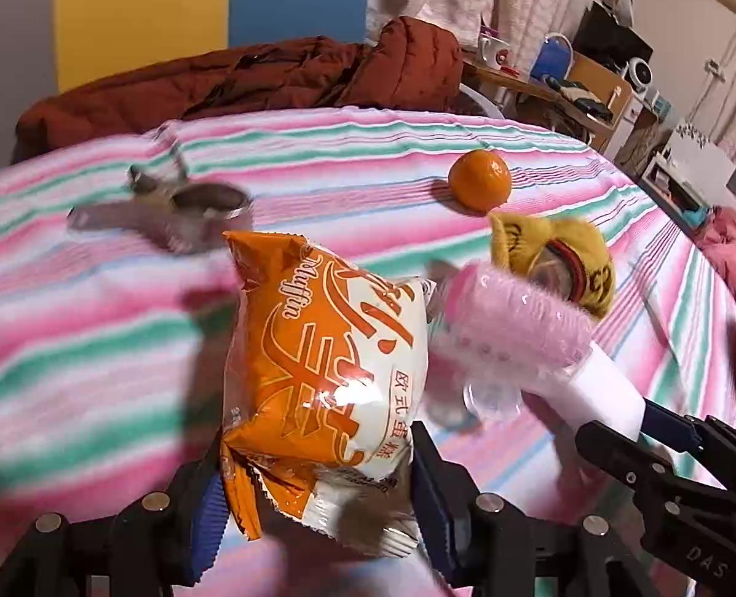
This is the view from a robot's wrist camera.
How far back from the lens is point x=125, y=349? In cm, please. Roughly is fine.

Around 14 centimeters.

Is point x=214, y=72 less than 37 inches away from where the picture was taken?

Yes.

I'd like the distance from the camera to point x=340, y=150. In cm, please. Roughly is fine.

Roughly 31 centimeters from the viewpoint.

